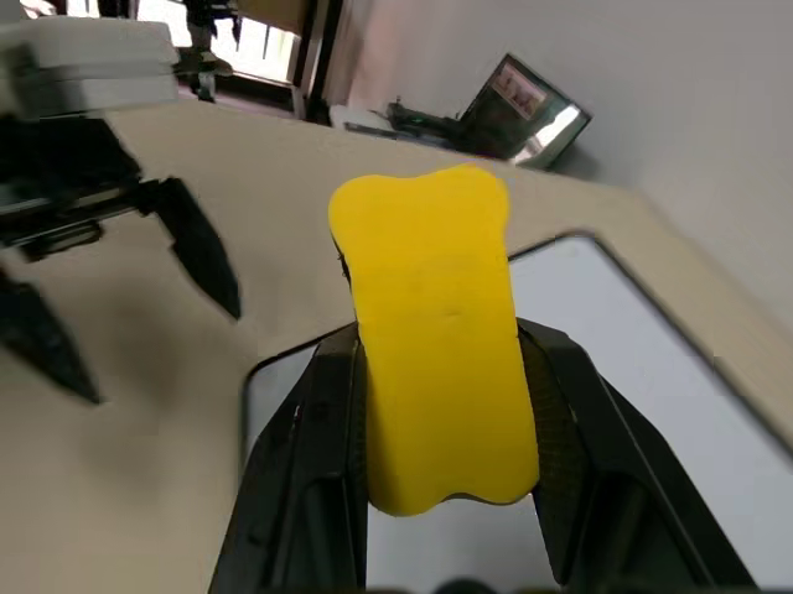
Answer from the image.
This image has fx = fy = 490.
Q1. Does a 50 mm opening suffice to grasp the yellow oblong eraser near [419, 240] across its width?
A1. Yes

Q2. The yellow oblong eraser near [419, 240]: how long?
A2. 5.6 cm

